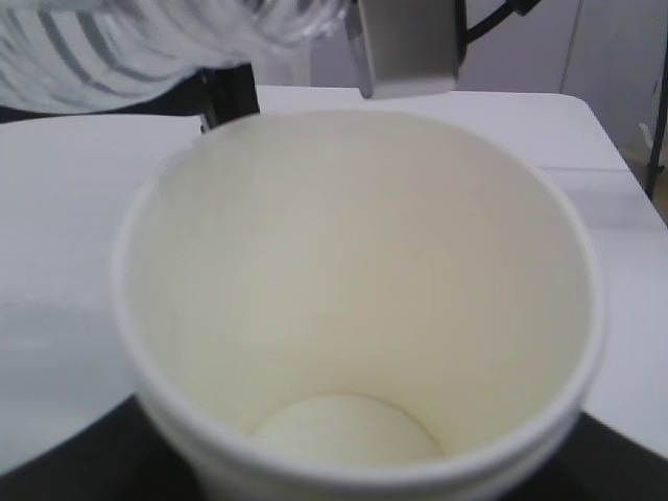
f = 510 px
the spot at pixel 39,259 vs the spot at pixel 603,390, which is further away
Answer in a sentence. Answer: The spot at pixel 39,259 is further away.
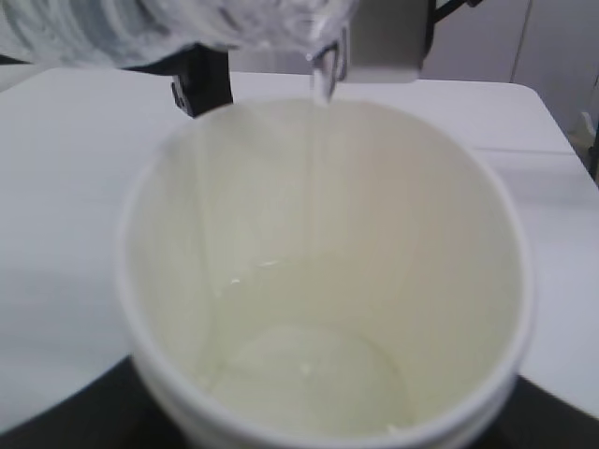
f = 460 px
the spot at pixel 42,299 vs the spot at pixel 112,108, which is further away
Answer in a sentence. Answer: The spot at pixel 112,108 is further away.
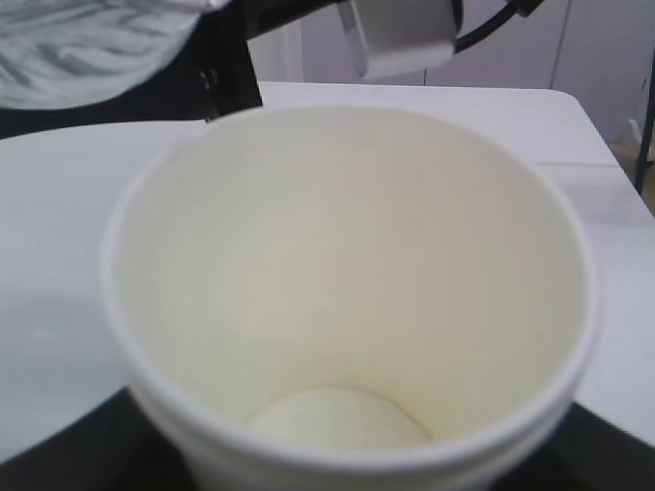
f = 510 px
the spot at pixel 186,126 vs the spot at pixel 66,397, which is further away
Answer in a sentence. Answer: The spot at pixel 186,126 is further away.
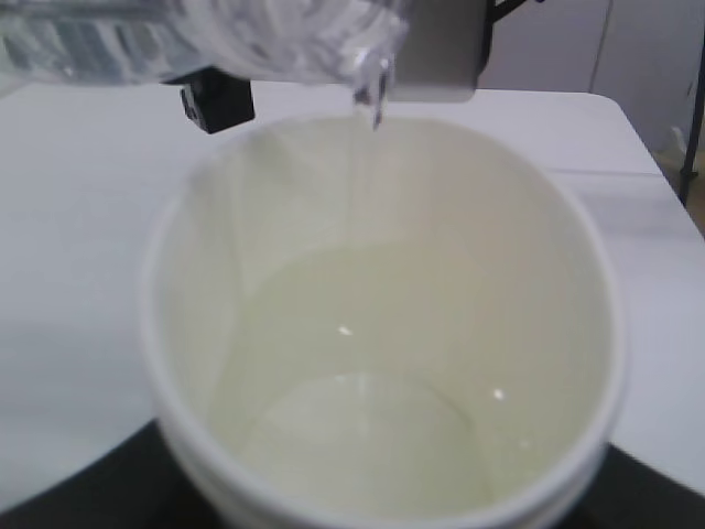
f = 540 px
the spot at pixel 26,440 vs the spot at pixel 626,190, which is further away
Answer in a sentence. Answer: The spot at pixel 626,190 is further away.
